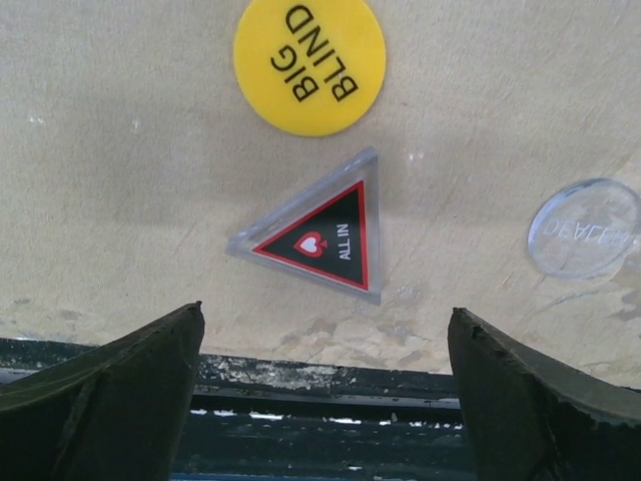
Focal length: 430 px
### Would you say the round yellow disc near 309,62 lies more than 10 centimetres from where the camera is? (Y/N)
Y

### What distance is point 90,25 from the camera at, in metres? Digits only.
0.140

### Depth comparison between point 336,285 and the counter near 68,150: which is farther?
point 336,285

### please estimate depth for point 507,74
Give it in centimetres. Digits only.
15.0

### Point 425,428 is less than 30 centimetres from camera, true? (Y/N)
Y

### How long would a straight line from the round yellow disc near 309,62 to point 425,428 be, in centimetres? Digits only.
21.6

